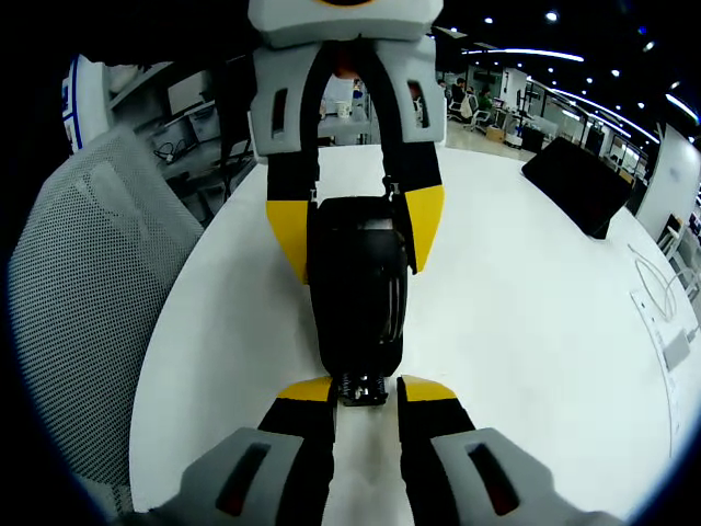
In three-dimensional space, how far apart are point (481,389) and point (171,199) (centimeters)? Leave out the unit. 36.6
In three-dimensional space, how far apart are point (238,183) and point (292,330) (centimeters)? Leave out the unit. 124.9
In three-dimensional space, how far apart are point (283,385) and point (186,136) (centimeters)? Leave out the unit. 149.2
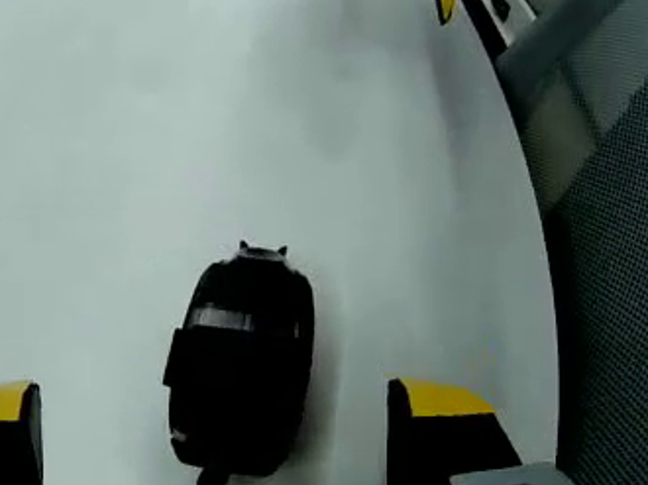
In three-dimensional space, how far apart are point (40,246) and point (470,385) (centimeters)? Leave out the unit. 25.9
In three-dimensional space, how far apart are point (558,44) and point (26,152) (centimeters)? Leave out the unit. 44.7
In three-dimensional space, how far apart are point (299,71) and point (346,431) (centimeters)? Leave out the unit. 25.2
